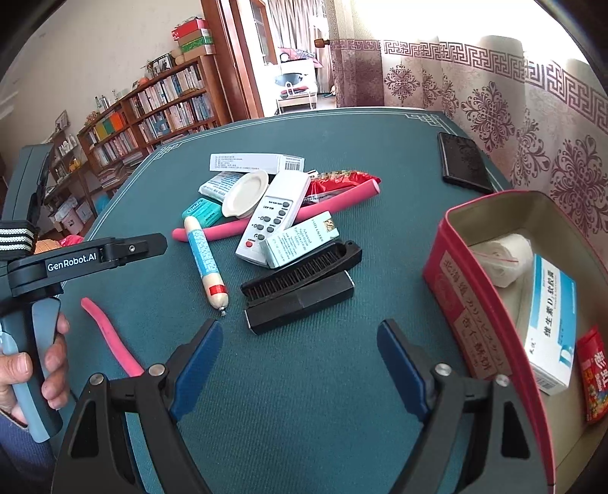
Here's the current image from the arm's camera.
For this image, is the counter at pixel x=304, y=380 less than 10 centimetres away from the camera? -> No
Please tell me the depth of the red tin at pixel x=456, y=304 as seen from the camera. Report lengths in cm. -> Maybe 13.1 centimetres.
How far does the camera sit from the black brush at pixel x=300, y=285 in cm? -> Somewhere near 17.2 centimetres.
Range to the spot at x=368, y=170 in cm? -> 28.0 centimetres or so.
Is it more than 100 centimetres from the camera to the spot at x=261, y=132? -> No
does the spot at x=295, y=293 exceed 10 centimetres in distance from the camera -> Yes
